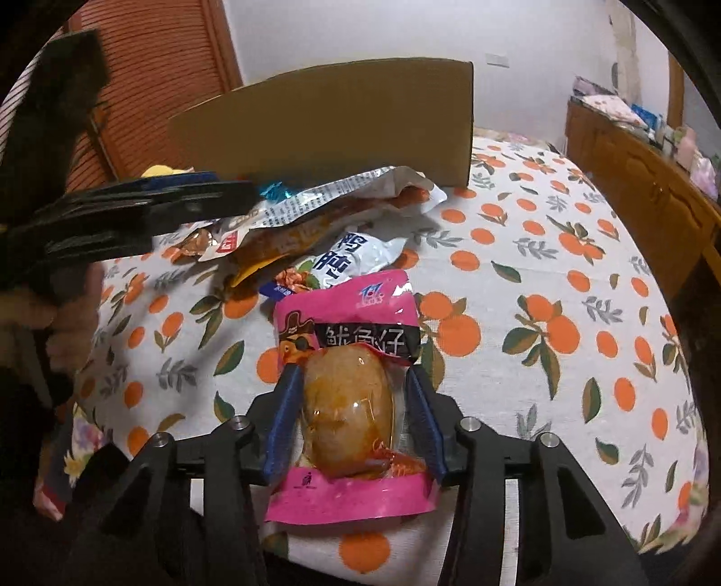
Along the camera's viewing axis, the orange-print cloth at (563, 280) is 15.0 cm out.
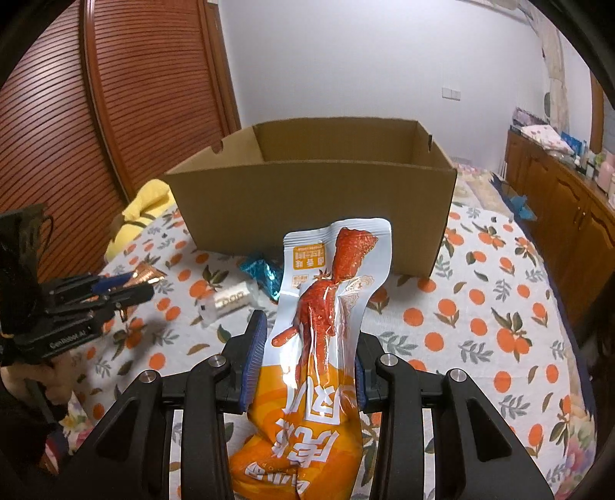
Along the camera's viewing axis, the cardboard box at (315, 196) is 20.2 cm out.
